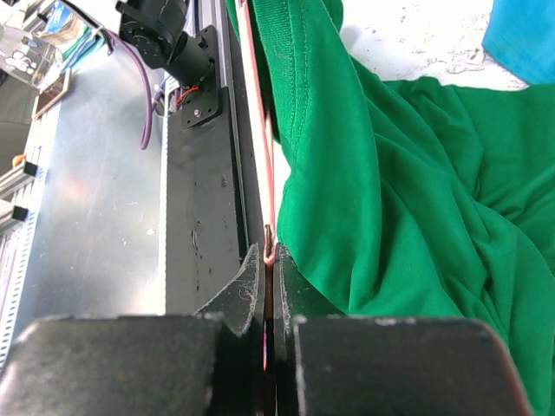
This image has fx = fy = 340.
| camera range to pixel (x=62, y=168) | 68.4cm |
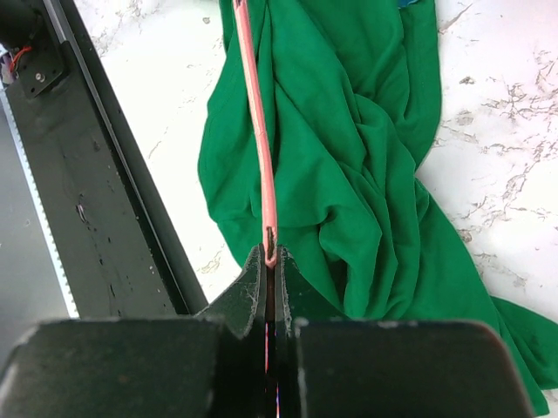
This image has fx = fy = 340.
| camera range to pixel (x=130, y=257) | 36.6cm |
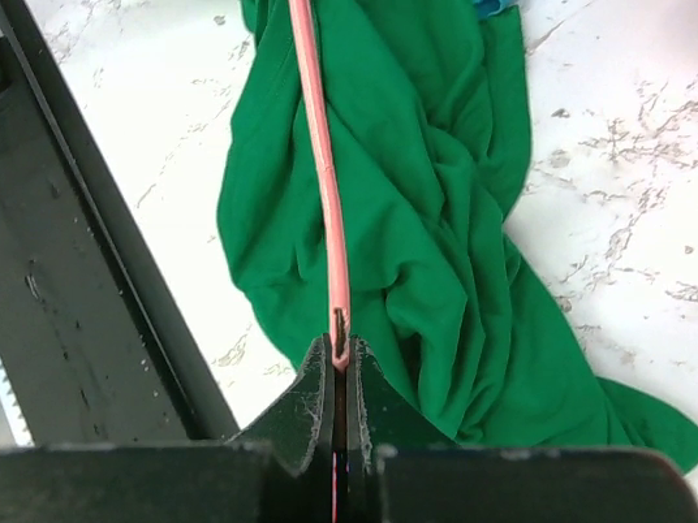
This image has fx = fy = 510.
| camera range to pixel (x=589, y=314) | 31.7cm |
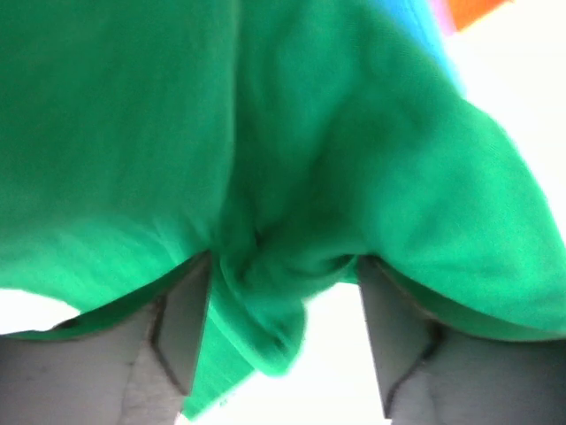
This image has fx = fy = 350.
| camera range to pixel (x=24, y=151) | 13.6cm |
